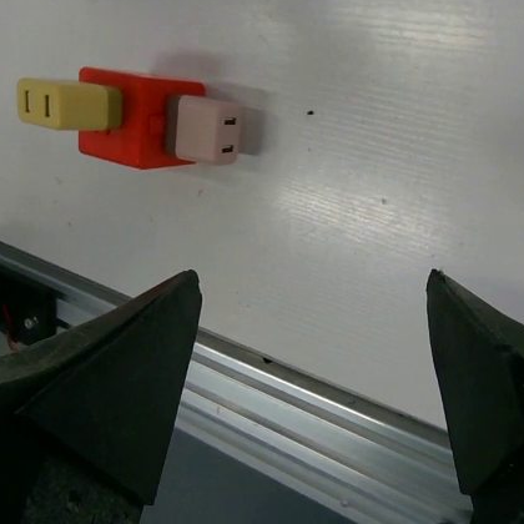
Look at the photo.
side shift to align with the red block ... left by 0.119 meters
fingers to the red block forward along the gripper's pointing direction ... 0.154 meters
